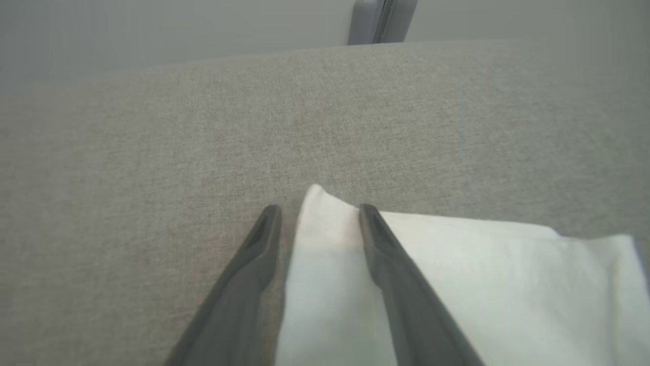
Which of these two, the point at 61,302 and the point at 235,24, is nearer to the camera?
the point at 61,302

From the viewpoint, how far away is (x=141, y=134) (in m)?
0.125

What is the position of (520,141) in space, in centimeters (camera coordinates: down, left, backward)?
(-1.9, -11.0, -13.8)

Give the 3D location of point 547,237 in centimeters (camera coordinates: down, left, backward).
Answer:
(2.8, -10.0, -10.8)

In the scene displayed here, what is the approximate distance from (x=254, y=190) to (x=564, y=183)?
156 mm

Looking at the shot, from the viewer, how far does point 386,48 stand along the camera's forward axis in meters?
0.175

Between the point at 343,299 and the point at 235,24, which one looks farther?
the point at 235,24

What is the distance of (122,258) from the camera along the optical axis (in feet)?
0.313

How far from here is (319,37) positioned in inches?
16.97

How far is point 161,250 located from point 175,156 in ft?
0.147

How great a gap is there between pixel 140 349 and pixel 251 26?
1.386ft

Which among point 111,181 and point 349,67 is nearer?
point 111,181

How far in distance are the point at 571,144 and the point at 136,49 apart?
51.7 cm

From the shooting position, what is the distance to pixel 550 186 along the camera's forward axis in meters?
0.124

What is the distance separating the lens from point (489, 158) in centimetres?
12.9

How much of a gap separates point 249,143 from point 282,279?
2.61 inches

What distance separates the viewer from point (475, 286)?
0.315ft

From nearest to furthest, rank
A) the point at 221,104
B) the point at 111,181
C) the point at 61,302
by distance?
the point at 61,302
the point at 111,181
the point at 221,104

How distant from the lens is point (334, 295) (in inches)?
3.63

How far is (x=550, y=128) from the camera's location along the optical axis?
0.474 feet

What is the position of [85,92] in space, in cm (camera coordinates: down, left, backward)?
(-4.8, 13.7, -13.9)

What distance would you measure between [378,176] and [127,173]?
116 mm

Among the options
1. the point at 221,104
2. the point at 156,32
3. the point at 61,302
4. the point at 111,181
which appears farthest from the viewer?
the point at 156,32
